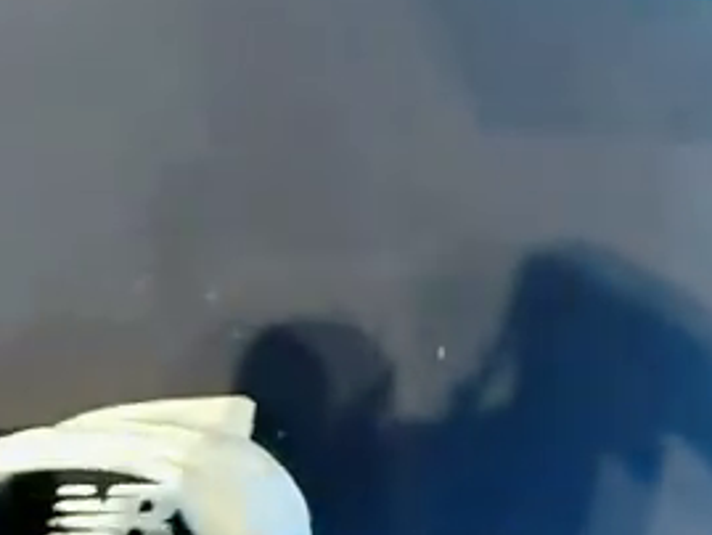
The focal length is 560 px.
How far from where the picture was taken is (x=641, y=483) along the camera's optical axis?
251 millimetres

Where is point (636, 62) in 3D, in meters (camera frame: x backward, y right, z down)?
(-0.311, 0.181, -0.139)

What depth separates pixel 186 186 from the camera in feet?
0.778

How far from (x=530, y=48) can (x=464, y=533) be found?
0.257 meters

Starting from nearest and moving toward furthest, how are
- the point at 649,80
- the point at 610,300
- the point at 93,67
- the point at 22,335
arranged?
1. the point at 22,335
2. the point at 93,67
3. the point at 610,300
4. the point at 649,80

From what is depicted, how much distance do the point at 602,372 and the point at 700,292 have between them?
0.092m

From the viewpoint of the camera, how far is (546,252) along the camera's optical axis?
26.5 centimetres

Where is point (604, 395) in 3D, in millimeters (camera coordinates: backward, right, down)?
(-256, 127, 59)

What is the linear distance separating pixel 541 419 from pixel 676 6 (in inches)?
12.98

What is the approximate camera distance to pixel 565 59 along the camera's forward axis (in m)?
0.296

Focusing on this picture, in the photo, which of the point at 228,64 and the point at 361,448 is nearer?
the point at 361,448

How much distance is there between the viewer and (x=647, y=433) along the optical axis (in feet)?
0.844

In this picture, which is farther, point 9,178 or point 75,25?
point 75,25

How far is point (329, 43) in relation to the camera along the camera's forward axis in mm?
267

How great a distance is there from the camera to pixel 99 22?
0.813 feet

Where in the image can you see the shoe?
(25, 517)

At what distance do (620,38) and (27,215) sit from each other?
13.96 inches

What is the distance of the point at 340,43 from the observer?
0.879ft
